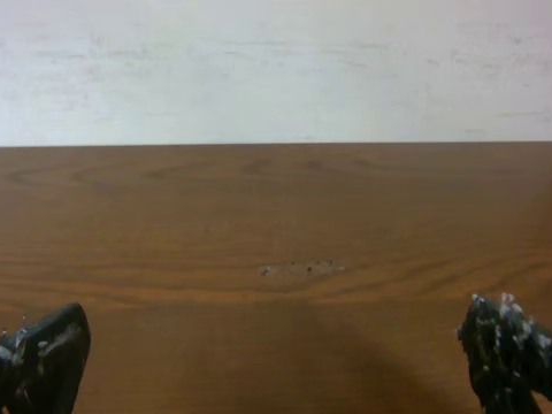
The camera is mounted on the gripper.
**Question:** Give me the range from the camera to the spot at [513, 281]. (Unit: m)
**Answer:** 0.351 m

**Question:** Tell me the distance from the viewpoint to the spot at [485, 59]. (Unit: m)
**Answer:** 0.564 m

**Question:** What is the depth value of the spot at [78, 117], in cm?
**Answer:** 56.8 cm

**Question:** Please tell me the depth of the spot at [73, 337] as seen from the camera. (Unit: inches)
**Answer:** 3.4 in

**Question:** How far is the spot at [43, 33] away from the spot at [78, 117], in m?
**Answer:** 0.121 m

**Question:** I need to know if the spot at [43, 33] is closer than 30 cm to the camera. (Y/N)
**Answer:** N

